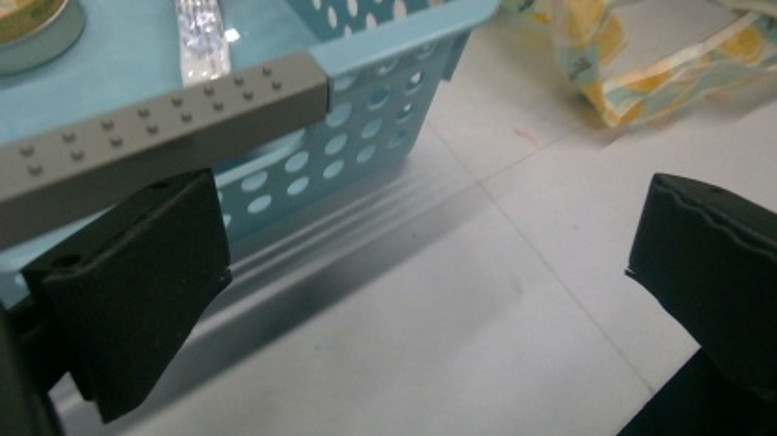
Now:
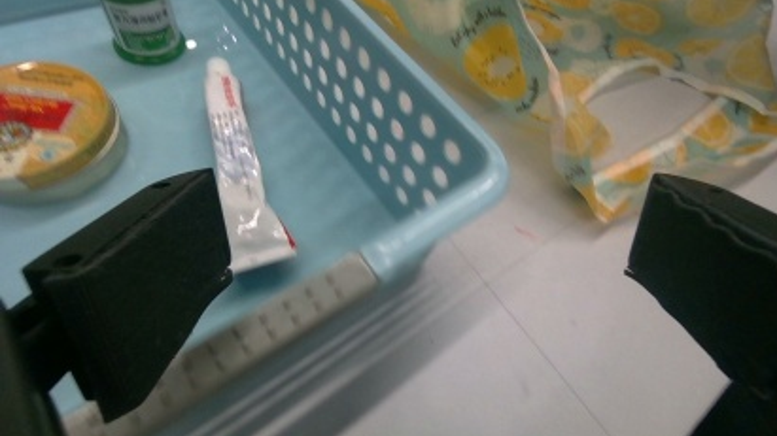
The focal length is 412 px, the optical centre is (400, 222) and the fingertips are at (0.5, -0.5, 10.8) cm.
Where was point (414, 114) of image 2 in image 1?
out of view
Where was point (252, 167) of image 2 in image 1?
[218, 44]
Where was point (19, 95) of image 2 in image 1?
out of view
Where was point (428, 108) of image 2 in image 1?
out of view
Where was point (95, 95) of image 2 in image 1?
out of view
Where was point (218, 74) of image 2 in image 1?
out of view
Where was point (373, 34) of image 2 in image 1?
out of view
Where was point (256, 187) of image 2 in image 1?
[221, 63]
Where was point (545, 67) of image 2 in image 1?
out of view
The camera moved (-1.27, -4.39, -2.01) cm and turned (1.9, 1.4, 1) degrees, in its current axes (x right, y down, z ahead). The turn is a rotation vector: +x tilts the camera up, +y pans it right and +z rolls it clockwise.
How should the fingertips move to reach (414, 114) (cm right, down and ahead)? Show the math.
Same point in image 1: out of view, so can't triangulate
Depth ≈ 16.4 cm
Right of the camera = (x − centre x) × depth ÷ focal length = (414 − 400) × 16.4 ÷ 412 = 0.6 cm
Down from the camera = (y − centre y) × depth ÷ focal length = (114 − 222) × 16.4 ÷ 412 = -4.3 cm
Offset = (right, down, depth) − fingertips = (0.6, -4.3, 16.4) − (0.5, -0.5, 10.8) = (0.1, -3.8, 5.6) cm
Between the fingers? no
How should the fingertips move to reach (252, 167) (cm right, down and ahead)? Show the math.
Same point in image 1: (218, 44)
Lens distortion: small
Without the rotation = (218, 44) rotated by (-1.9, -1.4, -1) degrees = (205, 61)
Parallax in y = 61 − 167 = -106 px
Pixels from centre = 61 − 222 = -161 px
Depth = (focal length × move down − pixels from centre × move ahead) ÷ parallax = (412 × (-4.39) − (-161) × (-2.01)) ÷ (-106) = (-1808.68 − 323.61) ÷ (-106) = -2132.29 ÷ (-106) = 20.1 cm
Right of the camera = (x − centre x) × depth ÷ focal length = (252 − 400) × 20.1 ÷ 412 = -7.2 cm
Down from the camera = (y − centre y) × depth ÷ focal length = (167 − 222) × 20.1 ÷ 412 = -2.7 cm
Offset = (right, down, depth) − fingertips = (-7.2, -2.7, 20.1) − (0.5, -0.5, 10.8) = (-7.7, -2.2, 9.3) cm
Between the fingers? no
